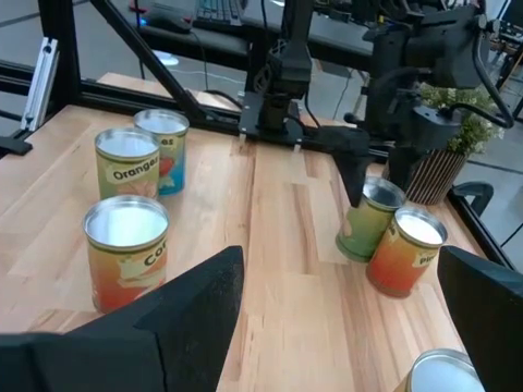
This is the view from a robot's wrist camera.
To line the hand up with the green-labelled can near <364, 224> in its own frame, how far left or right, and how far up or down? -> Right 5.4 centimetres, then down 13.6 centimetres
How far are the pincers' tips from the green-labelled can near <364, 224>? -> About 34.8 centimetres
